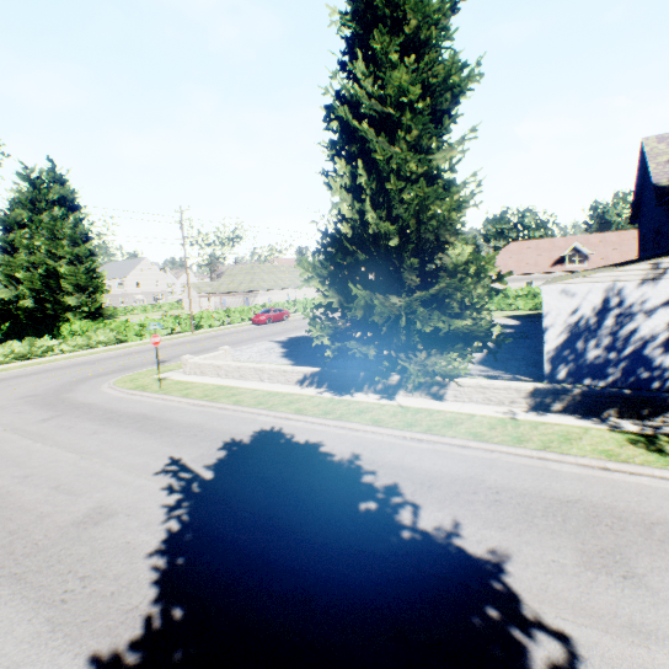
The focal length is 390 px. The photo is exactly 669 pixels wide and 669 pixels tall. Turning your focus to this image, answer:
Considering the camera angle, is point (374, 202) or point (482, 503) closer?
point (482, 503)

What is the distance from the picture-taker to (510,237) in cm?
6369

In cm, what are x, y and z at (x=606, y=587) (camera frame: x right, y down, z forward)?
(349, 323, 530)

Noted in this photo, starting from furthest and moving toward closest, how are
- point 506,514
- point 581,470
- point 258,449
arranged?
point 258,449
point 581,470
point 506,514

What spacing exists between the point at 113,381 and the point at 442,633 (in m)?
17.9

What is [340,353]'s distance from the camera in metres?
13.6

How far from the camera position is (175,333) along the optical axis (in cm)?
3676

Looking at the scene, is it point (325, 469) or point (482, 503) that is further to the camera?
point (325, 469)

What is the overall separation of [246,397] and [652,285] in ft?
45.4

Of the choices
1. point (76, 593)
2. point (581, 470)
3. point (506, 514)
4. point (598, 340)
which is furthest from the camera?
point (598, 340)

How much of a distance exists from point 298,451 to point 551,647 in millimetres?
6263

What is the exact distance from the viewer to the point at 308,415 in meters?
12.2

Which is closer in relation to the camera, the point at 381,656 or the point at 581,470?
the point at 381,656

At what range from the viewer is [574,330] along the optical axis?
13799 millimetres

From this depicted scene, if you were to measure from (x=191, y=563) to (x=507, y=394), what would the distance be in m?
9.42

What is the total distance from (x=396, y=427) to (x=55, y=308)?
44.0 m

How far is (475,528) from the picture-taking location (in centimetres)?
660

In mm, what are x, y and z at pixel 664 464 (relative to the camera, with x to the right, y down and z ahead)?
(6519, 2553, 8118)

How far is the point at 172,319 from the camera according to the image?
36.4m

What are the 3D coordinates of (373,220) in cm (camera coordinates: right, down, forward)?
(122, -367, 1255)

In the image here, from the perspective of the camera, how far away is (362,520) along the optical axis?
273 inches

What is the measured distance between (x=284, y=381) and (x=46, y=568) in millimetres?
10289

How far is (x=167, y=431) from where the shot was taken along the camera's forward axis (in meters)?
11.8
